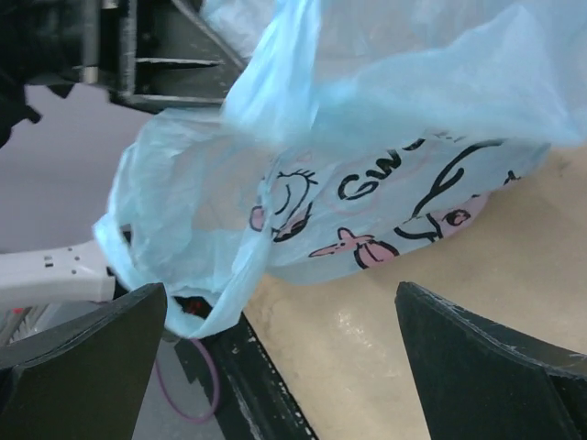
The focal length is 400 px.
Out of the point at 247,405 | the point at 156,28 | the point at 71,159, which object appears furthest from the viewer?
the point at 71,159

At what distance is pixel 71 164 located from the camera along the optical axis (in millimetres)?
684

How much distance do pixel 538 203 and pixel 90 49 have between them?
38.2cm

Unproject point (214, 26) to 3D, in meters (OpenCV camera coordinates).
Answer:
(-0.046, -0.112, 0.229)

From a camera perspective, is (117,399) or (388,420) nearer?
(117,399)

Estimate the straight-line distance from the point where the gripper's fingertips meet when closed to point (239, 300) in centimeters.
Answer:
15.4

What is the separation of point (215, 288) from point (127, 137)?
51.2 cm

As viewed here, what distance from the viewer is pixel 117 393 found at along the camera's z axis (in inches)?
4.10

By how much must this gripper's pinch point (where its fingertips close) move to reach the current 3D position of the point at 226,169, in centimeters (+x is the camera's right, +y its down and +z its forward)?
(-4.2, -6.4, 13.2)

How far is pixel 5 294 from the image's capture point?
0.41 metres

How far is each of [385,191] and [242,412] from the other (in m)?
0.35

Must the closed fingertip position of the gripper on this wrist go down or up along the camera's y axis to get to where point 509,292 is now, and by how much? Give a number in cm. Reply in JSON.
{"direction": "down", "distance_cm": 3.9}

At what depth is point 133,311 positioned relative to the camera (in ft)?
0.38

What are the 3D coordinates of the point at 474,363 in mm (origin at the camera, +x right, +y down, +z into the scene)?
(40, 32, 89)

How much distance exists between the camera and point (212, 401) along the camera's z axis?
0.52 meters

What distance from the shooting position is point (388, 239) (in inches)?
13.58

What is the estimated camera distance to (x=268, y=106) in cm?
17.3

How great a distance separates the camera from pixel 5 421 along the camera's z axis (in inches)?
2.44

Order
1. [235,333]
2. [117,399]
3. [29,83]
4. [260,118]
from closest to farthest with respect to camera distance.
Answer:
1. [117,399]
2. [260,118]
3. [29,83]
4. [235,333]

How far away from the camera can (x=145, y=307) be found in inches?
4.92

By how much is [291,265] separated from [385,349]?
15.9cm

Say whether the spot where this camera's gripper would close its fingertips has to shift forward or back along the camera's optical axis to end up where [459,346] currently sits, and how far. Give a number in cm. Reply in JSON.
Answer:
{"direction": "back", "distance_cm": 5.2}

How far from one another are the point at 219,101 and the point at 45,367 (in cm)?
18.3

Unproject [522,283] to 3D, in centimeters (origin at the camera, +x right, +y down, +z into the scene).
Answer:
(20.7, 5.8, 36.2)

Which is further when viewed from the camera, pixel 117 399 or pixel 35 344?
pixel 117 399

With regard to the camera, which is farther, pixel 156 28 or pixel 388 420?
pixel 388 420

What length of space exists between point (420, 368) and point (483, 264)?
0.30 meters
